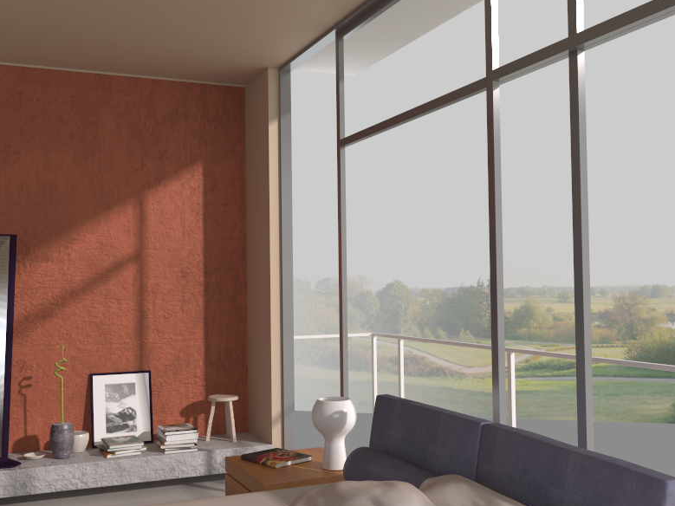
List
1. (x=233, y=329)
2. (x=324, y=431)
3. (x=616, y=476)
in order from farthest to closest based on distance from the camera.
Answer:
(x=233, y=329)
(x=324, y=431)
(x=616, y=476)

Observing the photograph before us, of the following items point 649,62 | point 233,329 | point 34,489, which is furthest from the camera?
point 649,62

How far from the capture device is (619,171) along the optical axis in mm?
21288

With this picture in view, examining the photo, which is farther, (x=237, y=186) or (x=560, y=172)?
(x=560, y=172)

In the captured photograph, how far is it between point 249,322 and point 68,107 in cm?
221

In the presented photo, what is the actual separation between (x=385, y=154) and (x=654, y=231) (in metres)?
7.79

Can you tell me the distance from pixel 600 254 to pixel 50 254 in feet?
59.7

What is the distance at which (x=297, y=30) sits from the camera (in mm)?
5097

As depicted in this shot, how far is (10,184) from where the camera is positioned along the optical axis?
5.65 metres

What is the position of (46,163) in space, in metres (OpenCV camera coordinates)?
(-2.20, -0.68, 5.76)

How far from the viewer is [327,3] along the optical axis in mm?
4611

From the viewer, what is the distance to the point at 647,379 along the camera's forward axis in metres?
20.9

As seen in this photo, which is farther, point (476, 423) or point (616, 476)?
point (476, 423)

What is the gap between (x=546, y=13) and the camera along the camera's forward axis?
21953 millimetres

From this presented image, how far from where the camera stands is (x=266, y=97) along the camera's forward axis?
595 centimetres

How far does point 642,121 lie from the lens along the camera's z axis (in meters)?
21.2

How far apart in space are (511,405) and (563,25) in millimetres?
19477

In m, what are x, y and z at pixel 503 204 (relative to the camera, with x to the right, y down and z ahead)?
(4.71, -1.39, 22.05)

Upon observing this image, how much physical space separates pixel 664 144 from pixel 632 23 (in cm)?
1999

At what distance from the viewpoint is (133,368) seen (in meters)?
5.96

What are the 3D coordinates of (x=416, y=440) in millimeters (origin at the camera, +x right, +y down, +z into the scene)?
(327, 779, 3193)

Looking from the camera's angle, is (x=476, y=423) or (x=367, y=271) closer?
(x=476, y=423)

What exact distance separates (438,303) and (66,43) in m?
18.1
